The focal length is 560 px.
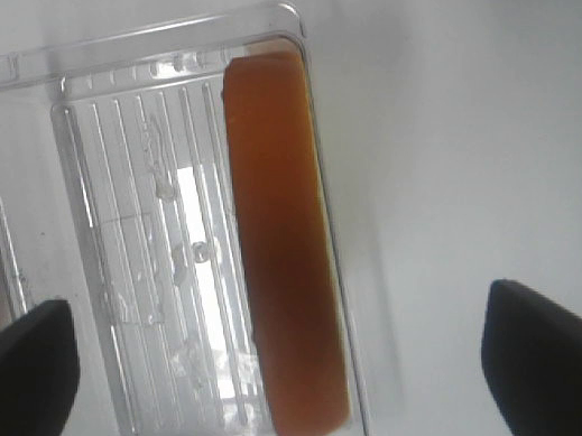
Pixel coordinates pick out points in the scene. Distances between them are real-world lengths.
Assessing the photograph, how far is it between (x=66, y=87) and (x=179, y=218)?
0.08 metres

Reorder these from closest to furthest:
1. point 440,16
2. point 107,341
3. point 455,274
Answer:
point 440,16 → point 455,274 → point 107,341

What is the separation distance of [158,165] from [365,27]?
11.1 centimetres

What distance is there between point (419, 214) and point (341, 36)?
0.281ft

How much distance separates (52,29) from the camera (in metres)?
0.25

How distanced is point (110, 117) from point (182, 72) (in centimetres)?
4.0

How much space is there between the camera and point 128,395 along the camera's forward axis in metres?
0.28

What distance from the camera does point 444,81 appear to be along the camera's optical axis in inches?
9.43

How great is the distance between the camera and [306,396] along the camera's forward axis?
0.428 feet

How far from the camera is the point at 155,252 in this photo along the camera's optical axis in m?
0.27

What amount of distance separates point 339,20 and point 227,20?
0.161ft

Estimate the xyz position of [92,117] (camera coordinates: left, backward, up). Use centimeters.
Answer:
(9.2, -25.6, 4.7)

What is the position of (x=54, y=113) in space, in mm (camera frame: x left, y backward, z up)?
(110, -257, 49)

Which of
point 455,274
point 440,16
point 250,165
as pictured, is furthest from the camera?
point 455,274

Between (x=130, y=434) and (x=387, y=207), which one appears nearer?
(x=387, y=207)

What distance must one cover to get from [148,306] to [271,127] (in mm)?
177

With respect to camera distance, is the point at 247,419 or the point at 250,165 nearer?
the point at 250,165

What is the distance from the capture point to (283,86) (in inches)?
4.81

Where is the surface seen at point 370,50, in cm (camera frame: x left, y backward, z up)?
(-3.4, -23.9, 7.2)

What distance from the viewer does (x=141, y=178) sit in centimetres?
26.0

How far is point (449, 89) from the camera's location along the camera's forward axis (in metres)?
0.24

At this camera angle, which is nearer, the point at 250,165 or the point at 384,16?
the point at 250,165

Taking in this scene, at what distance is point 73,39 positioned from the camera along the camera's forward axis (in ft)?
0.82
